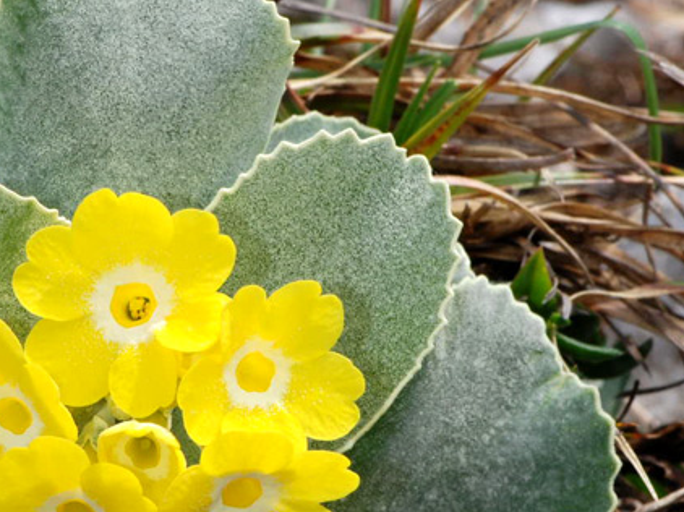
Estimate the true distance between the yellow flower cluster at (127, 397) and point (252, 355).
roughly 1.2 centimeters
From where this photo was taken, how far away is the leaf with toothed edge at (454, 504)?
roughly 17.4 centimeters
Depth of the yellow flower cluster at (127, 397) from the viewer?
roughly 16.1 centimeters
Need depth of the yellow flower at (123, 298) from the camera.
roughly 16.4 centimeters
